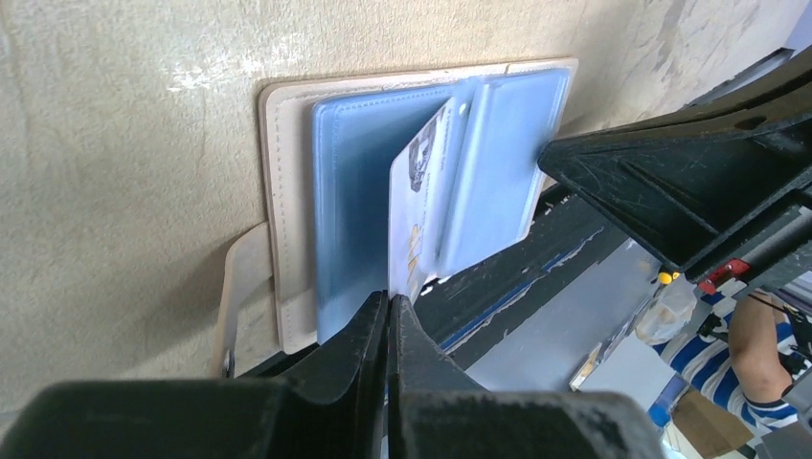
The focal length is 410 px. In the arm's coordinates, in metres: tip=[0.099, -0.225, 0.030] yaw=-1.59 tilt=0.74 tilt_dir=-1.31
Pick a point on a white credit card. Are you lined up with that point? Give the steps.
White credit card: at (416, 172)
Going straight down, the gripper lands at: (362, 275)
Gap right in the picture ≈ 0.017 m
Gap up in the picture ≈ 0.043 m
Picture right, in the arm's axes = (cos(yaw), sin(yaw)) = (cos(-1.59), sin(-1.59)) = (-0.019, -1.000)
Picture up, in the arm's axes = (-sin(yaw), cos(yaw)) = (1.000, -0.019)
Move = gap right × picture right + gap up × picture up = 0.017 × (-0.019, -1.000) + 0.043 × (1.000, -0.019) = (0.043, -0.018) m
New position = tip + move = (0.099, -0.225) + (0.043, -0.018) = (0.142, -0.243) m
Length of the move = √(0.043² + (-0.018)²) = 0.047 m
Lined up (within 0.02 m)? 0.047 ≥ 0.02, so no
